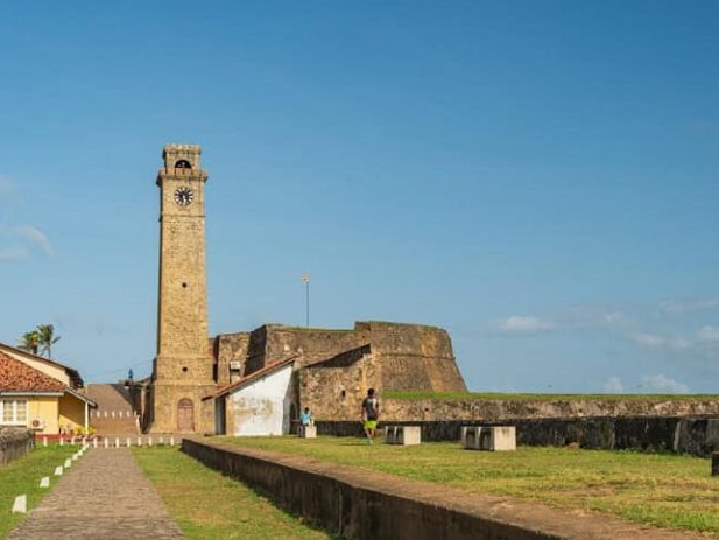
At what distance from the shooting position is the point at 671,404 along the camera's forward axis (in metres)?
48.8

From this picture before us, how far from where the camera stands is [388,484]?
10.9 meters

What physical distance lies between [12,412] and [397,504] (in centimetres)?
5327

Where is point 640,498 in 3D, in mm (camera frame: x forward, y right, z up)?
(8495, 2091, -1702)

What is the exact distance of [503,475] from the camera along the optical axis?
39.3 feet

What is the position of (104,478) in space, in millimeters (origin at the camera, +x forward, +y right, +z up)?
(24945, -5498, -4501)

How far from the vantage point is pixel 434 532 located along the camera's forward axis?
862 centimetres

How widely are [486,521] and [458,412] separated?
40.4 metres

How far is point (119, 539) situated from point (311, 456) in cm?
689

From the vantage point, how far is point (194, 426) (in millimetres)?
76882

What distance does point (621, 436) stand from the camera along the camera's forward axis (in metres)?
17.0

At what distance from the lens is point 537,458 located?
601 inches

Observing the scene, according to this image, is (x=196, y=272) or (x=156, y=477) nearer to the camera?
(x=156, y=477)

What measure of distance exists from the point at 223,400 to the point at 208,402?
22461mm

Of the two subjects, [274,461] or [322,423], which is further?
[322,423]

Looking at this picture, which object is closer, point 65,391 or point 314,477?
point 314,477

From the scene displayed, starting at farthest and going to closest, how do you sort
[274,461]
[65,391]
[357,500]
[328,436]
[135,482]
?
1. [65,391]
2. [328,436]
3. [135,482]
4. [274,461]
5. [357,500]

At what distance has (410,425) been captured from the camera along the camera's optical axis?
26.7 m

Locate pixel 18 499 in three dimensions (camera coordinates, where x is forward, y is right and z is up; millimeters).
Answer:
(16128, -4747, -3196)

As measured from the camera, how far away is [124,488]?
21.6m

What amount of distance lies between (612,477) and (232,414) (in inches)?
1656

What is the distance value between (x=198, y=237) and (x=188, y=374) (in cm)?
949

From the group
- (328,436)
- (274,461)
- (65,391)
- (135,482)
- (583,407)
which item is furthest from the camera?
(65,391)
